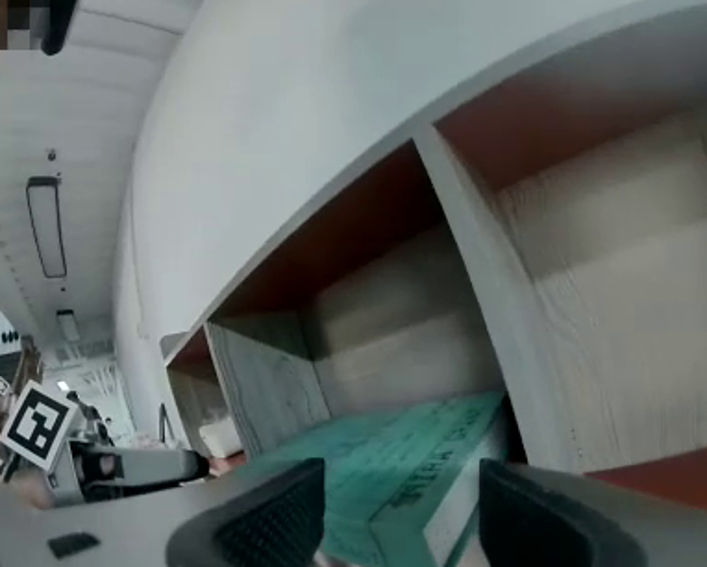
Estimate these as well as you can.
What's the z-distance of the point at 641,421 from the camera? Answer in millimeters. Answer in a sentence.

The z-distance from the camera to the point at 641,421 is 133 millimeters.

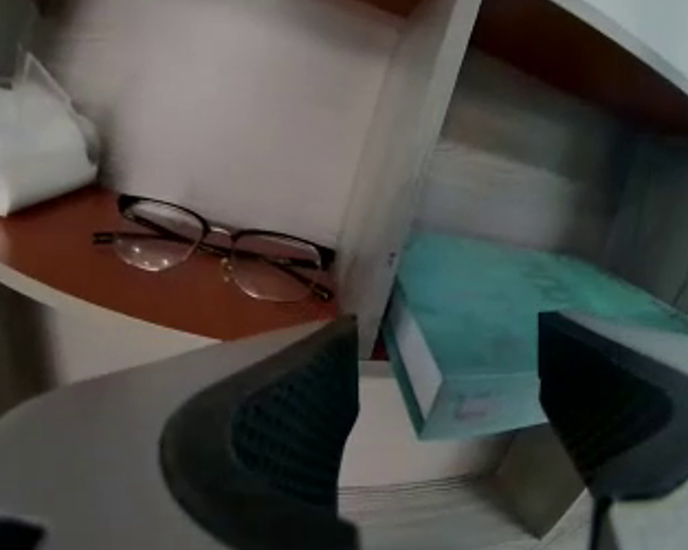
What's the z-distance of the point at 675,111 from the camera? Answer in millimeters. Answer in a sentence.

The z-distance from the camera to the point at 675,111 is 155 millimeters.

